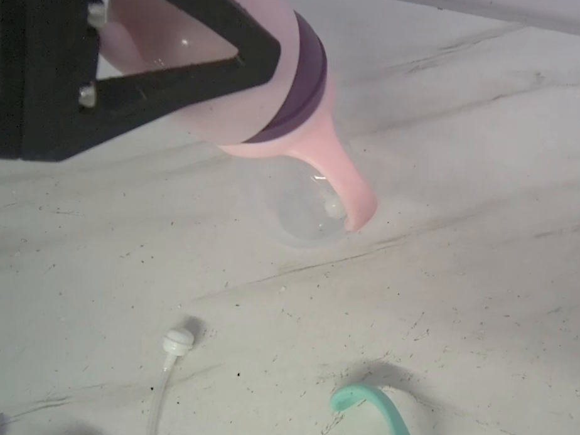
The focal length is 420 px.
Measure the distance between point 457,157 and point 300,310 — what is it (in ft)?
0.534

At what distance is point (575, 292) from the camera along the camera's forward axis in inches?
9.84

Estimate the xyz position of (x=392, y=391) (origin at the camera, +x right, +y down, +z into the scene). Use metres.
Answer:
(0.066, 0.105, 0.258)

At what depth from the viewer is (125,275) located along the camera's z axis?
34.8 cm

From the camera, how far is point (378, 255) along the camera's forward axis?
301mm

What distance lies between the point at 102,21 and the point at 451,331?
0.236 metres

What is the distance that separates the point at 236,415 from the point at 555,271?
0.234 metres

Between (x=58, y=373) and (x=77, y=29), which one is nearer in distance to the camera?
(x=77, y=29)

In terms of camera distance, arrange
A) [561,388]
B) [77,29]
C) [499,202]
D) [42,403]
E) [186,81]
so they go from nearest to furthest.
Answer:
[77,29]
[186,81]
[561,388]
[499,202]
[42,403]

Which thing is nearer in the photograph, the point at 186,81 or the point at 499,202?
the point at 186,81

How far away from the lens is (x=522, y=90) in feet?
1.072

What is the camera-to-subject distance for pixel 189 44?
0.548 feet

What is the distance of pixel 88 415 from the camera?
30.8cm

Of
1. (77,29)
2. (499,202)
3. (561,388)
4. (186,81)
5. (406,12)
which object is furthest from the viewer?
(406,12)

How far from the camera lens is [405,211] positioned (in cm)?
31.0

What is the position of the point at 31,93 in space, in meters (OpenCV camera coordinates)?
(-0.061, -0.027, 0.125)

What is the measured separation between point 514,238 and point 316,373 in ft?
0.544

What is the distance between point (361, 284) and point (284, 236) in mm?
69

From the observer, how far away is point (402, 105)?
1.149 feet

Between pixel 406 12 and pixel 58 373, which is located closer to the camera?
pixel 58 373

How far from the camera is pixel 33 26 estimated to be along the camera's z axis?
0.380 ft

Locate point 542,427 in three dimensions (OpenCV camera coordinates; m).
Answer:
(0.155, 0.121, 0.223)
